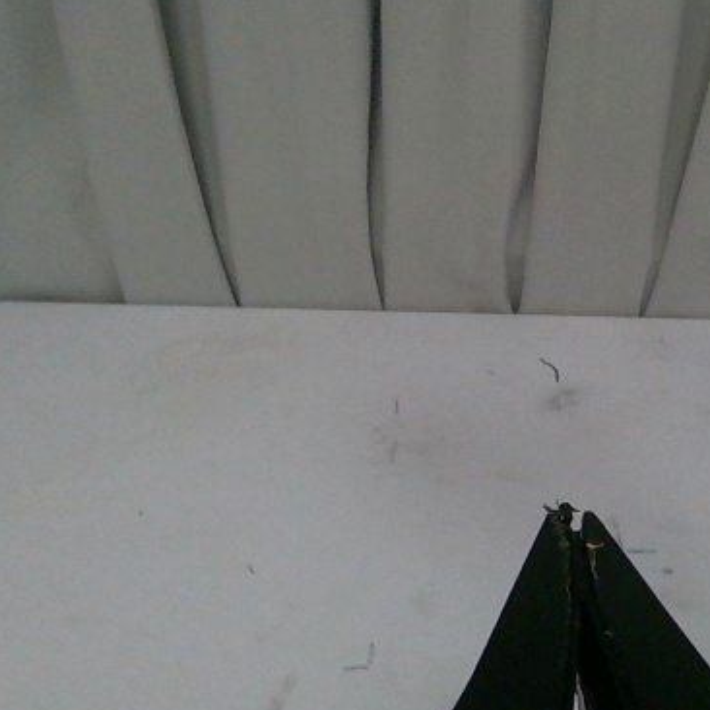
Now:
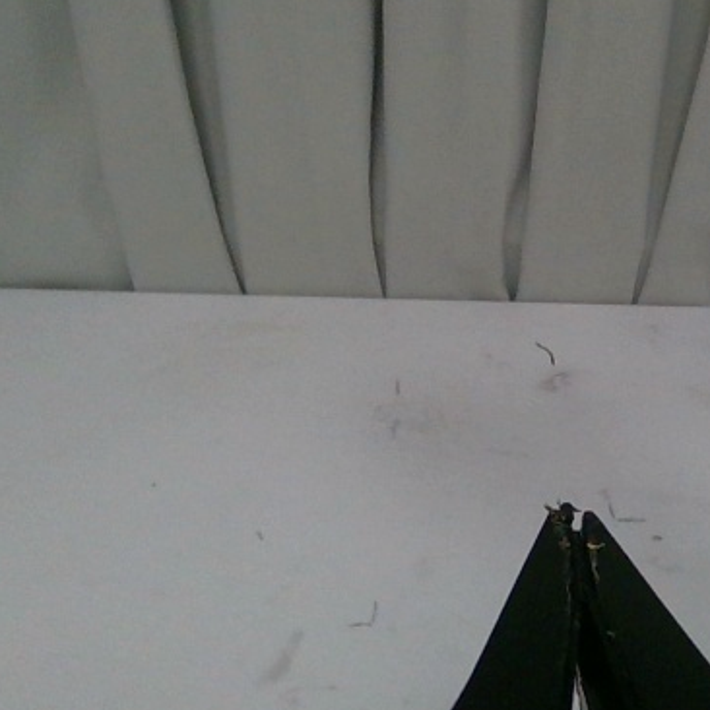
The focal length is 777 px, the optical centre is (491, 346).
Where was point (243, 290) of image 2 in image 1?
[237, 302]
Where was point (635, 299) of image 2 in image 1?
[642, 312]
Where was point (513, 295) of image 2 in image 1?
[516, 308]
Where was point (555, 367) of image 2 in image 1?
[560, 384]
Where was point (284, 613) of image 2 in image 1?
[275, 656]
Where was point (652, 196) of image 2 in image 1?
[661, 206]
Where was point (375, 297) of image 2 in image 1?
[373, 310]
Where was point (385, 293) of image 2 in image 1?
[383, 306]
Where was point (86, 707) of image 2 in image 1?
out of view
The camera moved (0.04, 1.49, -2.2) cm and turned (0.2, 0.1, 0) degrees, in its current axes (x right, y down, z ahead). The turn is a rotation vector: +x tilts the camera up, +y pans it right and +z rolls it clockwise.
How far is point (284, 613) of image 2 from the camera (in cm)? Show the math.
In image 1: (275, 656)
Lens distortion: small
Without the rotation = (275, 656) rotated by (-0.2, -0.1, 0) degrees = (273, 659)
Disparity in y = 659 - 613 = 46 px
Pixels from centre = 659 - 346 = 313 px
Depth = (focal length · move down - pixels from centre · move ahead) / disparity = (777 · 1.49 - 313 · (-2.2)) / 46 = (1157.73 - (-688.6)) / 46 = 1846.33 / 46 = 40.1 cm
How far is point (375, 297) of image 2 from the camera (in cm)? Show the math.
In image 1: (373, 310)
Lens distortion: small
Without the rotation = (373, 310) rotated by (-0.2, -0.1, 0) degrees = (372, 313)
Disparity in y = 313 - 297 = 16 px
Pixels from centre = 313 - 346 = -33 px
Depth = (focal length · move down - pixels from centre · move ahead) / disparity = (777 · 1.49 - (-33) · (-2.2)) / 16 = (1157.73 - 72.6) / 16 = 1085.13 / 16 = 67.8 cm
